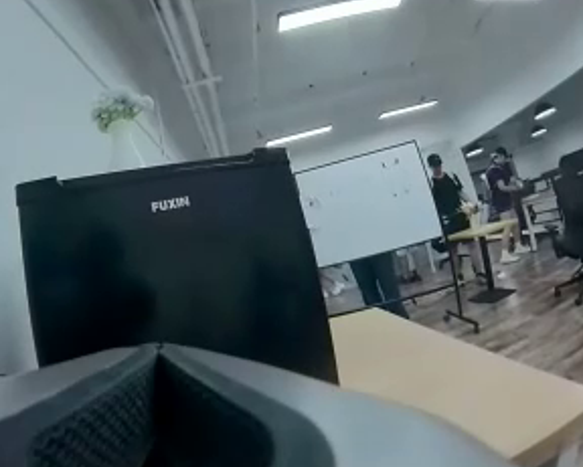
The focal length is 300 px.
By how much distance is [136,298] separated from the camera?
346mm

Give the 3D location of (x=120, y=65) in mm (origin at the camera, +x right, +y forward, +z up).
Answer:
(-1198, 1832, 1288)

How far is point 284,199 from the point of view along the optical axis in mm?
471

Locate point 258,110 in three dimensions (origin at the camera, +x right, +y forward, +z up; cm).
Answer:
(-50.9, 542.0, 224.8)

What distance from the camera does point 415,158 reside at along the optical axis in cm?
312.4

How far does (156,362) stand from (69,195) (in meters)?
0.324

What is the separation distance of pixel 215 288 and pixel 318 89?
560.5 cm

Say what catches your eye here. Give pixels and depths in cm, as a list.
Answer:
- fridge (173, 269): 37.3 cm

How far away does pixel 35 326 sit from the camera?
0.923ft

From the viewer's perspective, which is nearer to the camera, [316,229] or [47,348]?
[47,348]

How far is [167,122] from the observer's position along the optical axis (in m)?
3.362

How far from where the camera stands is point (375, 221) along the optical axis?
10.084ft

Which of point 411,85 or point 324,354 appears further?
point 411,85

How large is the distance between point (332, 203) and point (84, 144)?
2393mm

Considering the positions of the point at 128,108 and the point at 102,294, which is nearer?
the point at 102,294

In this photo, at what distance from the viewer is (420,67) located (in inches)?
217.94

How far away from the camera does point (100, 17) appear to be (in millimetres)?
1555

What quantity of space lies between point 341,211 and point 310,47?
256.6cm
